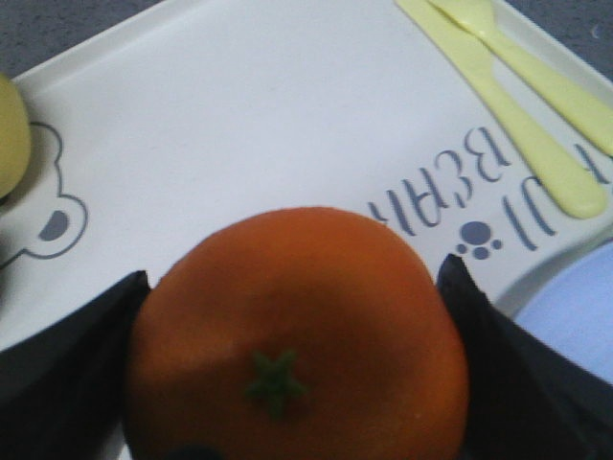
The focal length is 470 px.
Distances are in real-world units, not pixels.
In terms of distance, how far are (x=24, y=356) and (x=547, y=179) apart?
0.743ft

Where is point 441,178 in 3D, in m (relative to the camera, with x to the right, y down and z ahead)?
(0.068, -0.015, 0.239)

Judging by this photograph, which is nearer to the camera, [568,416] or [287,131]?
[568,416]

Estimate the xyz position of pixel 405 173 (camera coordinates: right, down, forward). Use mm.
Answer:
(51, -18, 241)

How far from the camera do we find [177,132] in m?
0.26

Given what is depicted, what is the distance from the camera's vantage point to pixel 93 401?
82 mm

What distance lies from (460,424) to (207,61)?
0.823ft

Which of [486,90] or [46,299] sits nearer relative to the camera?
[46,299]

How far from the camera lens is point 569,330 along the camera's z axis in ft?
0.65

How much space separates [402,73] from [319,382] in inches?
8.96

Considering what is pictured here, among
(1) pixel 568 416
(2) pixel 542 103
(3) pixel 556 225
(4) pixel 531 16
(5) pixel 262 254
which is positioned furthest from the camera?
(4) pixel 531 16

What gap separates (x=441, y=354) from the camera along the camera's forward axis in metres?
0.09

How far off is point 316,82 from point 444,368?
8.42 inches

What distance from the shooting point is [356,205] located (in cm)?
23.6

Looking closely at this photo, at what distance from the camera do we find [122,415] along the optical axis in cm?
9.0

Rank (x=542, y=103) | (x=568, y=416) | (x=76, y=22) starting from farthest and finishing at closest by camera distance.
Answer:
(x=76, y=22) → (x=542, y=103) → (x=568, y=416)

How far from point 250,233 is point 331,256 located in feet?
0.06

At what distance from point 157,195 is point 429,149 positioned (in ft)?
0.47

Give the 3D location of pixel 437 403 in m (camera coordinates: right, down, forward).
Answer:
(0.022, 0.033, 0.080)

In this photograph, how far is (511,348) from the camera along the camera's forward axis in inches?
3.23

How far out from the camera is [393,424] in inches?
2.95

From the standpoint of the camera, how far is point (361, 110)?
26.1 centimetres

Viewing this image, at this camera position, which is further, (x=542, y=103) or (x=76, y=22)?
(x=76, y=22)
